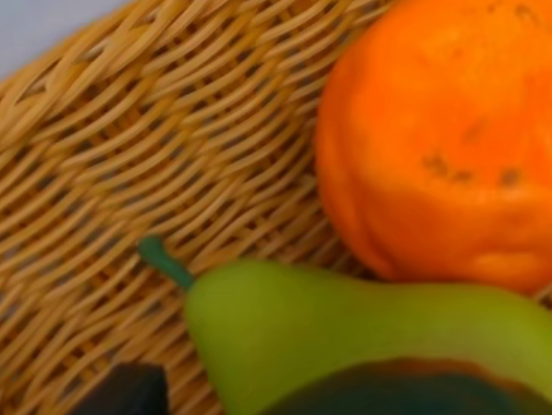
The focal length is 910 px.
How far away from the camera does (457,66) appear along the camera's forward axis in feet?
0.576

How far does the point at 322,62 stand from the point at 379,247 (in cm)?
5.1

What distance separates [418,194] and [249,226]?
0.061 meters

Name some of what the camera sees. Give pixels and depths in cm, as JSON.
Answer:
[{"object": "pear", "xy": [323, 324], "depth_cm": 16.5}]

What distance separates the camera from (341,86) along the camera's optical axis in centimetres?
18.8

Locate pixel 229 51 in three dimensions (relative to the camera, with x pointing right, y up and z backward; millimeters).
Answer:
(-10, 34, -198)

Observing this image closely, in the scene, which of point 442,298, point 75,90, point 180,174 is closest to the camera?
point 442,298

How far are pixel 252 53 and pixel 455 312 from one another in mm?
79

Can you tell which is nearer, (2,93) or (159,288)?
(2,93)

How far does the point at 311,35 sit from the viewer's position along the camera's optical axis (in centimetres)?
20.7

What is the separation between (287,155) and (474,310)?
0.261 ft

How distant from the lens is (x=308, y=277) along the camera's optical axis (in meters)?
0.180

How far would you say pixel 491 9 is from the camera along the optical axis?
0.582ft

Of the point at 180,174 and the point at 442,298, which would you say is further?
the point at 180,174

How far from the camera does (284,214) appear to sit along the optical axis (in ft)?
0.729

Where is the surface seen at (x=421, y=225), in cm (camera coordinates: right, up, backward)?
(2.8, -0.4, -17.6)

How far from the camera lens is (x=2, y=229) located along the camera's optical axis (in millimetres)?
192

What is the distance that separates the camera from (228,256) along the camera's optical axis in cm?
21.9
